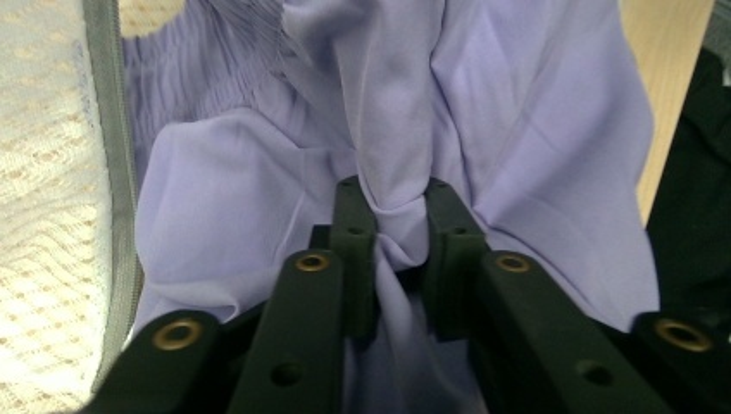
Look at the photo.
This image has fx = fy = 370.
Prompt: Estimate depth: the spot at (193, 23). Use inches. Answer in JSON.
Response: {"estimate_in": 4.7}

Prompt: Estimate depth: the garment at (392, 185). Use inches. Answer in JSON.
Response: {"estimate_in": 3.1}

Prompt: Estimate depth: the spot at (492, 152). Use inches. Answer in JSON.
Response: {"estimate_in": 4.0}

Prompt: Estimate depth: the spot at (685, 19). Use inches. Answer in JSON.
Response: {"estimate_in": 6.5}

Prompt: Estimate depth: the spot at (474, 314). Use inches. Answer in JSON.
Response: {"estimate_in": 2.8}

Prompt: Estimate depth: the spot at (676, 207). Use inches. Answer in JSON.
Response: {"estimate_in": 7.7}

